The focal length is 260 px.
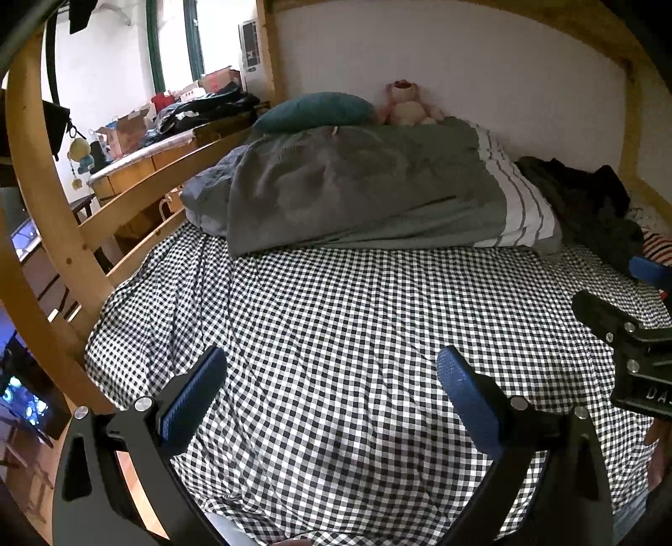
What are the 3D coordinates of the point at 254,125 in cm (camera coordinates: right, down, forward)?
(-27.8, -53.8, 75.9)

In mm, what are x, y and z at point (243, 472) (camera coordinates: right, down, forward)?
(-113, 240, 244)

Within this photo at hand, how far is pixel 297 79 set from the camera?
1017mm

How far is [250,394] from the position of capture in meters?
0.330

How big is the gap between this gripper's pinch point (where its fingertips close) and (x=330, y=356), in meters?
0.256

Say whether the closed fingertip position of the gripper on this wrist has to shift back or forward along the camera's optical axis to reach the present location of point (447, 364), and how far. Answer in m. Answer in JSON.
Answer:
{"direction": "back", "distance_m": 0.027}

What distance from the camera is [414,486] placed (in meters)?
0.221

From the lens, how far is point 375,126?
837mm

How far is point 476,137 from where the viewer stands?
770 mm

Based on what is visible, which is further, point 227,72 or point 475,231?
point 227,72

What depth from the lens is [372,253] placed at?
0.554 m

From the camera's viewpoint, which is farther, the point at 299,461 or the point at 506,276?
the point at 506,276

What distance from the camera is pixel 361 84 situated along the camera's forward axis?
0.959 metres

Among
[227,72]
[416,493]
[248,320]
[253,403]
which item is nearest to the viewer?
[416,493]

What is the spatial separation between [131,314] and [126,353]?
111mm

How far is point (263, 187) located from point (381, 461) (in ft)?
1.902

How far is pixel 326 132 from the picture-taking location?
29.77 inches

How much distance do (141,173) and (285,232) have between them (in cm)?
99.4

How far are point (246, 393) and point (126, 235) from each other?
168.7cm

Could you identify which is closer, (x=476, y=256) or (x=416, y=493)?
(x=416, y=493)

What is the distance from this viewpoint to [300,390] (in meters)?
0.331

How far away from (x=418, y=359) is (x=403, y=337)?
4.5cm

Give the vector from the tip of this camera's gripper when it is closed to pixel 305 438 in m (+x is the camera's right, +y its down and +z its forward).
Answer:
(-0.036, 0.162, 0.149)

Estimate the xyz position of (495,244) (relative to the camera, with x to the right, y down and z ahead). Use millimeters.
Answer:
(379, -83, 521)

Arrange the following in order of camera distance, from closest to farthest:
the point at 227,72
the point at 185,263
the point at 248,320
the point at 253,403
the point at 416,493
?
the point at 416,493 → the point at 253,403 → the point at 248,320 → the point at 185,263 → the point at 227,72

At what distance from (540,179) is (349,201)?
2.190ft

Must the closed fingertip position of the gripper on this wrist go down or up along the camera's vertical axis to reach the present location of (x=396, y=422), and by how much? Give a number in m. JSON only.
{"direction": "down", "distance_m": 0.144}
